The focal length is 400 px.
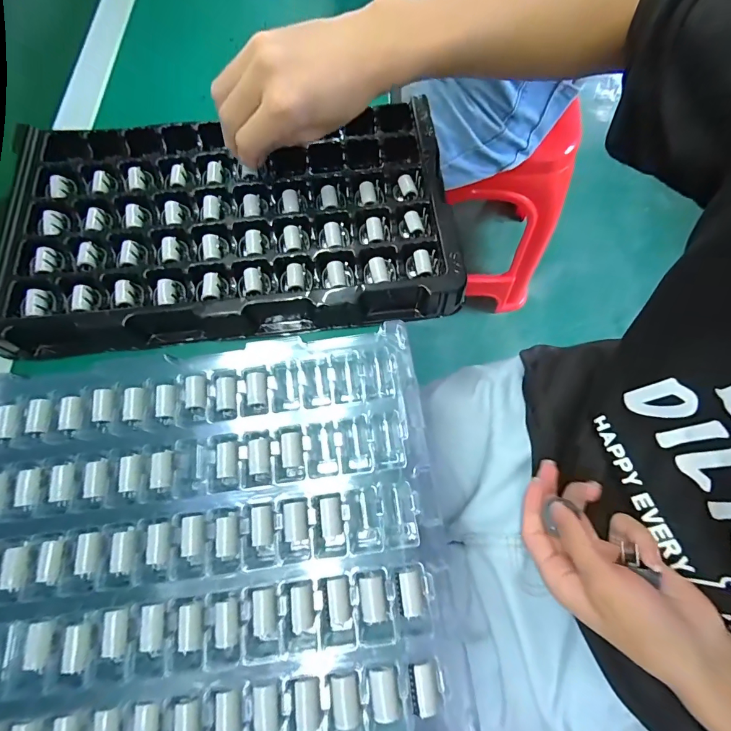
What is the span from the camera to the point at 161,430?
0.256 meters

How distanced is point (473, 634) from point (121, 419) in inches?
13.09

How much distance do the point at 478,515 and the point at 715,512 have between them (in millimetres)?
170

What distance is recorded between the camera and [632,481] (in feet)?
1.003

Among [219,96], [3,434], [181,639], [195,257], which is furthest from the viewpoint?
[195,257]

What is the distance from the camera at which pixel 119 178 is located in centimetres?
34.2

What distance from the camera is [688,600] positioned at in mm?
261

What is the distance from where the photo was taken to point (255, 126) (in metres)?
0.269

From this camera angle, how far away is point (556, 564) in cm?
29.8

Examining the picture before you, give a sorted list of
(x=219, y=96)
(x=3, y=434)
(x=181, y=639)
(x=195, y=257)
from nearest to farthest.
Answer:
(x=181, y=639) → (x=3, y=434) → (x=219, y=96) → (x=195, y=257)

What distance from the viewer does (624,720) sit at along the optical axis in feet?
1.073

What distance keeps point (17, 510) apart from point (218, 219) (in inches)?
9.41

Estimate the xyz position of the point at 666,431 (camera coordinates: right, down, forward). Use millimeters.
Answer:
(217, 46, 285)

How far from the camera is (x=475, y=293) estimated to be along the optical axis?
1.021 m

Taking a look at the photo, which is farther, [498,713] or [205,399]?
[498,713]

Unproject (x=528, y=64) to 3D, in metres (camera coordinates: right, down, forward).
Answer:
(0.124, -0.230, 0.294)

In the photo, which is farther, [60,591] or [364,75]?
[364,75]

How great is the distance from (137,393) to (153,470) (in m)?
0.052

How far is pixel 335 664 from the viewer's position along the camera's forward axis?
8.24 inches

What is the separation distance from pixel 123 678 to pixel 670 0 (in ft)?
1.655

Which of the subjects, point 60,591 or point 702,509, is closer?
point 60,591

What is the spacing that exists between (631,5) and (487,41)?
0.321 feet

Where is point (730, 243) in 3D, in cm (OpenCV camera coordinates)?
(21.5, -7.3, 23.0)
